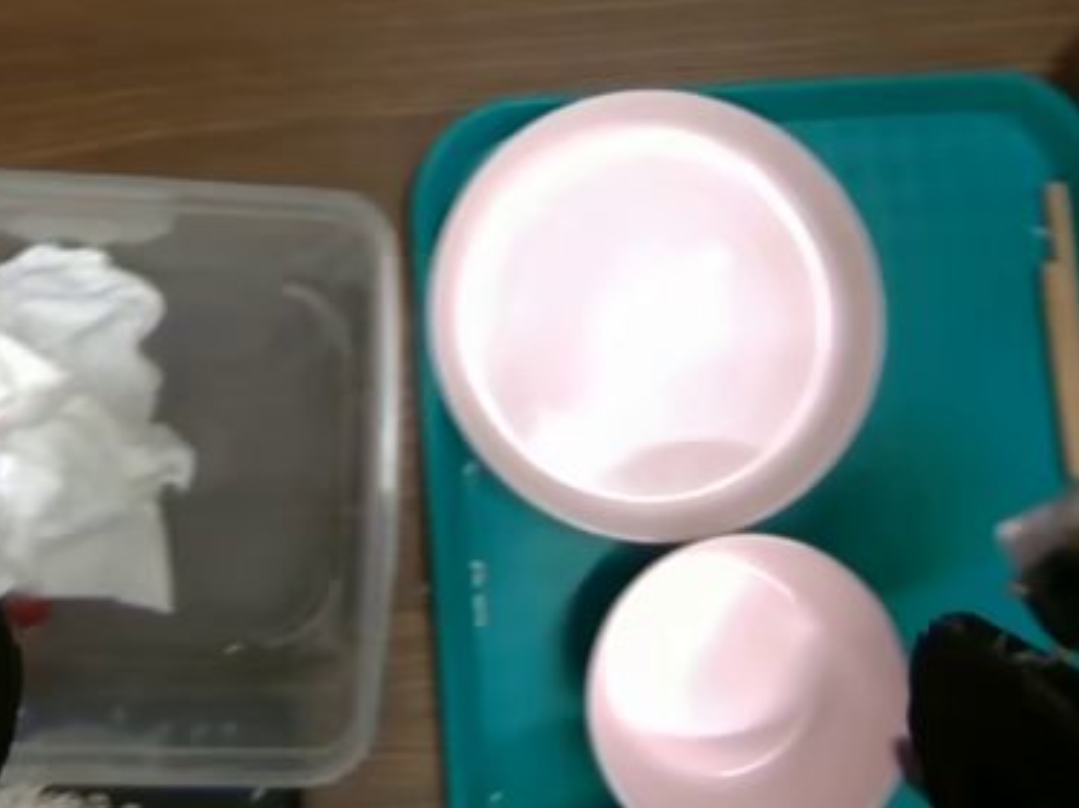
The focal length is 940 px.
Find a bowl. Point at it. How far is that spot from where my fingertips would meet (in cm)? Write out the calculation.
Where the fingertips would meet: pixel (461, 649), depth ≈ 9.5 cm
Bowl: pixel (656, 290), depth ≈ 40.5 cm
Forward = object depth - fingertip depth = 40.5 - 9.5 = 31.0 cm
Right of the fingertips ≈ 8.1 cm
Down from the fingertips ≈ -4.5 cm
Straight-line distance = √(forward² + right² + down²) = √(31.0² + 8.1² + (-4.5)²) = 32.4 cm
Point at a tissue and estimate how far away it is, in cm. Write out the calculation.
Position in the image: (10, 341)
Edges: (13, 261), (30, 590)
Span in the image = √((30 - 13)² + (590 - 261)²) = 329 px
True span ≈ 12.3 cm
Depth = focal length × true span / span in the image = 940 × 12.3 / 329 = 35.1 cm
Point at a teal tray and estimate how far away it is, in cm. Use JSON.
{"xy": [944, 145], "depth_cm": 42.0}
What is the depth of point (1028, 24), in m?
0.432
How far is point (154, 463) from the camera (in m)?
0.358
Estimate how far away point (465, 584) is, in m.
0.385
